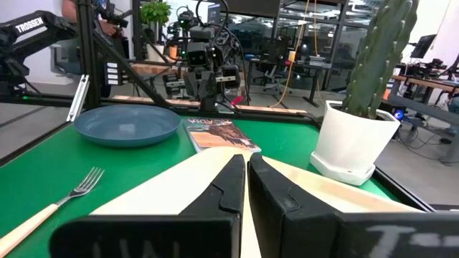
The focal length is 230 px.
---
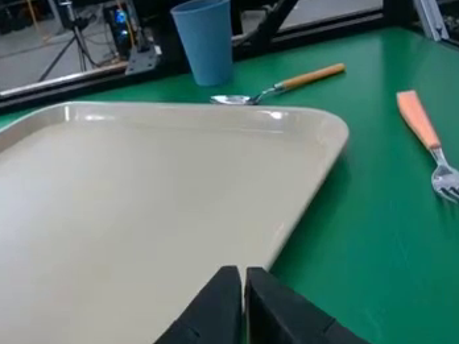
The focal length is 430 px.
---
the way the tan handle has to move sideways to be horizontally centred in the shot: left.
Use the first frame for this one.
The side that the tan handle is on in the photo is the left.
